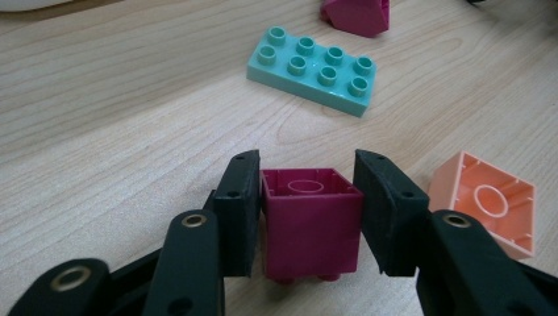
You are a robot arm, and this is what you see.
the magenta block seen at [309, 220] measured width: 0.028 m.
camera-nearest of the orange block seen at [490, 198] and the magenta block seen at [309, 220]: The magenta block.
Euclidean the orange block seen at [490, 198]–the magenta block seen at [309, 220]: 0.080 m.
